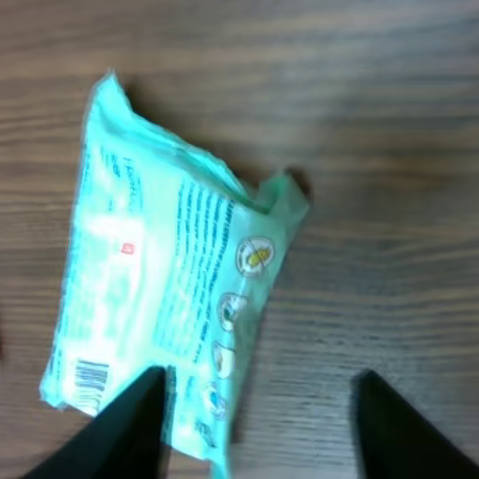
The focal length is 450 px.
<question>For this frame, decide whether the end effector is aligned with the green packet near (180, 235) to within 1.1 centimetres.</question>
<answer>no</answer>
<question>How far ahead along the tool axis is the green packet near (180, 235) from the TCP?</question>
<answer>I'd say 4.7 centimetres.</answer>
